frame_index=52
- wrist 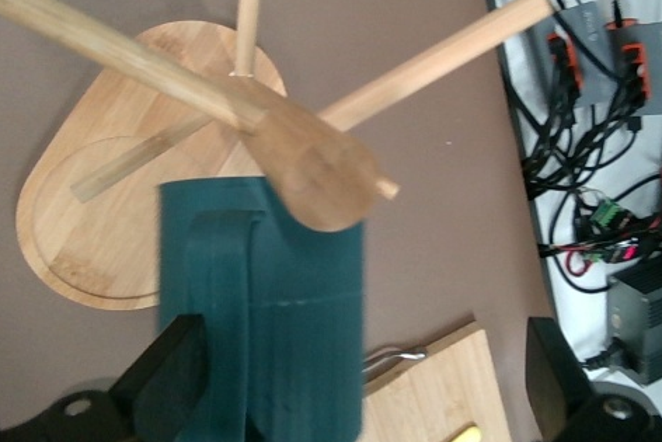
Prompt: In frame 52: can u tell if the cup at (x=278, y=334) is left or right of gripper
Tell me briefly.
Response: With the gripper as reference, the cup at (x=278, y=334) sits to the left.

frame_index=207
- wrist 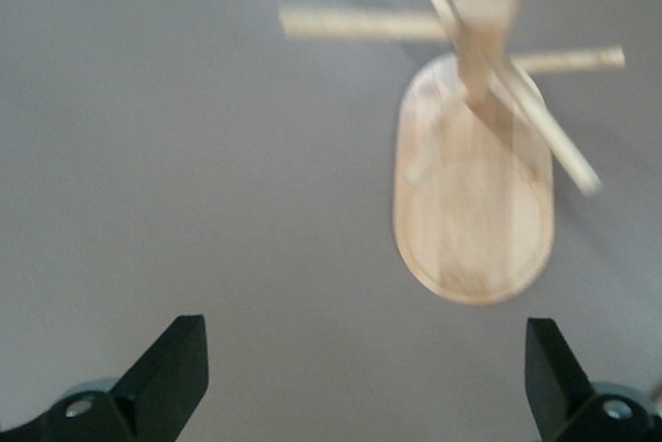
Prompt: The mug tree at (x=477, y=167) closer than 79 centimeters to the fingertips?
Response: yep

